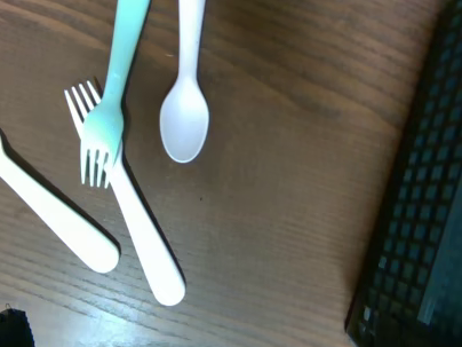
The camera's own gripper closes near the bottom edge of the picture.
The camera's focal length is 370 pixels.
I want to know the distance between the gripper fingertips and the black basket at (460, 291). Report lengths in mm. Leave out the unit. 269
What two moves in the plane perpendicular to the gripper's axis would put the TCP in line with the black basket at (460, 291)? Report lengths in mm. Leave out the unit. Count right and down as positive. (196, 111)
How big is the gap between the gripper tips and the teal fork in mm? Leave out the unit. 173
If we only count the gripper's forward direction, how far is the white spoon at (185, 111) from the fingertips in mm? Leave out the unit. 181
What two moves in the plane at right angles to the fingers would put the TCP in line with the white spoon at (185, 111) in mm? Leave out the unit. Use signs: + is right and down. (-9, -15)
